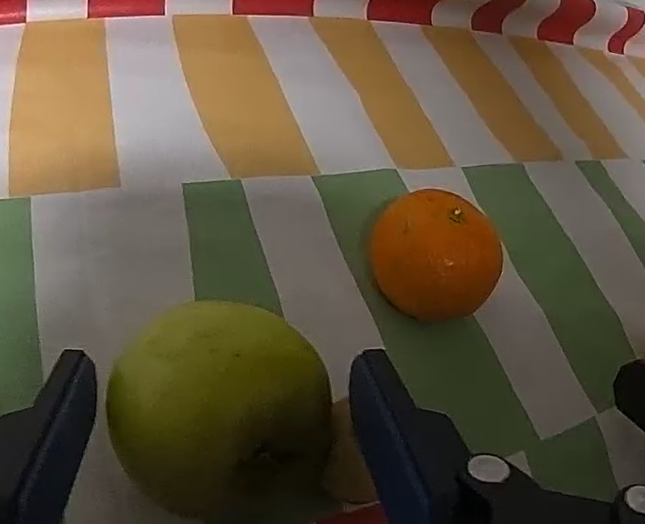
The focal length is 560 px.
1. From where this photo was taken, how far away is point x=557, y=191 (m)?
0.243 metres.
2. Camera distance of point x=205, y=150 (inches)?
7.7 inches.
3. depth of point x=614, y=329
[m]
0.204 metres.
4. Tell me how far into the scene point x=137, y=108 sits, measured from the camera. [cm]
19.8 centimetres.
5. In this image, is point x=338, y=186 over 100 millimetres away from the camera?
Yep.
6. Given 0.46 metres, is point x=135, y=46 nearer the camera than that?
Yep.
